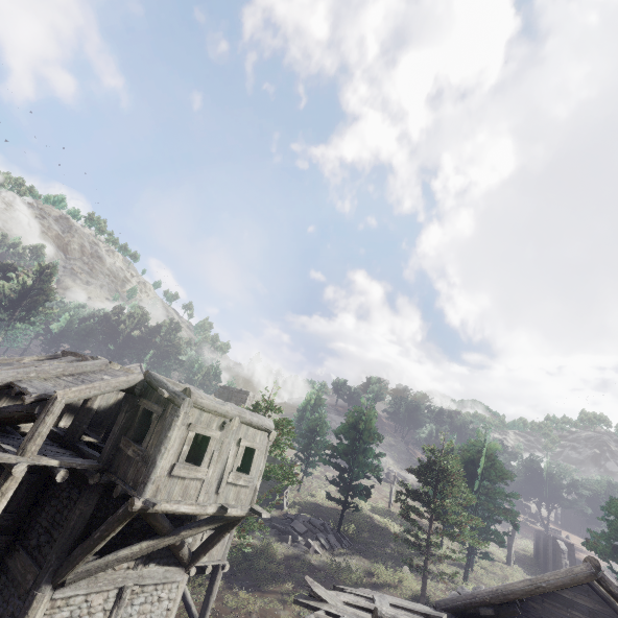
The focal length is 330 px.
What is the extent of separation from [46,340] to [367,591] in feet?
216

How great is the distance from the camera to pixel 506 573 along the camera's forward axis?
31.6 m

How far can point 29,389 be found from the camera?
30.7 ft

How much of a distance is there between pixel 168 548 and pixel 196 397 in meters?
6.24

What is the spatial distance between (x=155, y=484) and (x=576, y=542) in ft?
284

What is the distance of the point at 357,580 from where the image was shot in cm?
2064

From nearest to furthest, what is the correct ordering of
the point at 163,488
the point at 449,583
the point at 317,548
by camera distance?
the point at 163,488
the point at 317,548
the point at 449,583

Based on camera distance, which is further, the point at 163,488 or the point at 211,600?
the point at 211,600

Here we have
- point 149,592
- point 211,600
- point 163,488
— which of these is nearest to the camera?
point 163,488

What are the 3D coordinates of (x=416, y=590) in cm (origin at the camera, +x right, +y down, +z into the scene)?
(701, 1855, 2198)

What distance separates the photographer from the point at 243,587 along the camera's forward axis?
56.8 ft

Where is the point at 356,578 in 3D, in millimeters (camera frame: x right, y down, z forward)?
(2934, 16819, 20776)

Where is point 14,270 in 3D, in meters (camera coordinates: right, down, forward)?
(-37.10, -4.60, 42.08)

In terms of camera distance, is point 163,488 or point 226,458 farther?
point 226,458

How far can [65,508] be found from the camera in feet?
32.8

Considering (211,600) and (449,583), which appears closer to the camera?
(211,600)

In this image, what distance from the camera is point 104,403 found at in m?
16.9

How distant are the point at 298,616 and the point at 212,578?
5450 mm

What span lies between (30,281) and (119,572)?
1727 inches

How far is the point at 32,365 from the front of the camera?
12.4 m

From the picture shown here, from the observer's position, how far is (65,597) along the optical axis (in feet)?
30.6

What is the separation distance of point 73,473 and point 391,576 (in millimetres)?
22021

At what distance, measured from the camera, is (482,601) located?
36.6 feet
